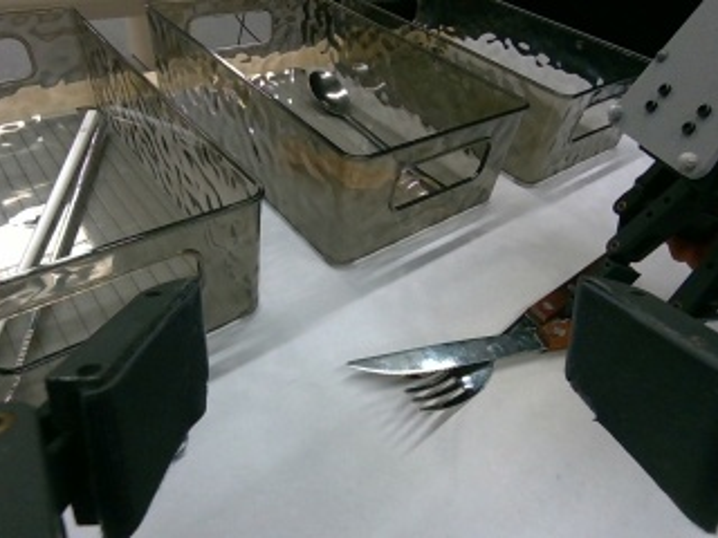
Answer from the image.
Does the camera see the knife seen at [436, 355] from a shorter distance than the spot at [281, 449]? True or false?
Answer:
False
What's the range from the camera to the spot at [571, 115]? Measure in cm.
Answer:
35.4
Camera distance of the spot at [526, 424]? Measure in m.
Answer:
0.232
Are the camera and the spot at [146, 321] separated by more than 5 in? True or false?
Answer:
False
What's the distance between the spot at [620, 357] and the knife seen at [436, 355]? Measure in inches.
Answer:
6.7
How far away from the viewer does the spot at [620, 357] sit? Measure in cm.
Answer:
8.2
